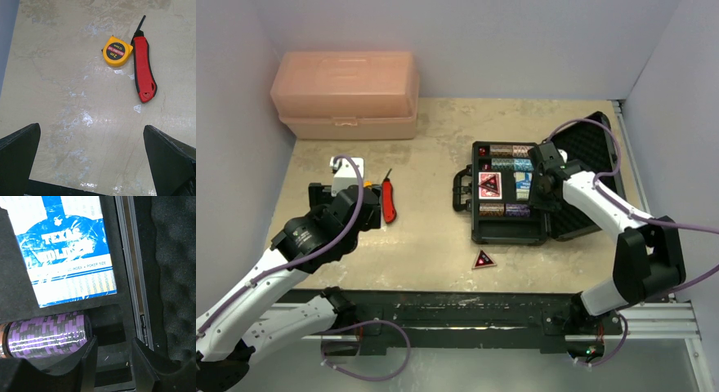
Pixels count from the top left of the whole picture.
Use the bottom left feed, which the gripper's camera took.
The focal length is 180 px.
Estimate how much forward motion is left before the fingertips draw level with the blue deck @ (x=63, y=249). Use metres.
The blue deck @ (x=63, y=249) lies ahead of the gripper tips, along the gripper axis, by 0.038 metres.
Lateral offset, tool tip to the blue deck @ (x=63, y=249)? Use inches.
The lateral offset of the blue deck @ (x=63, y=249) from the gripper fingertips is 1.5 inches left.
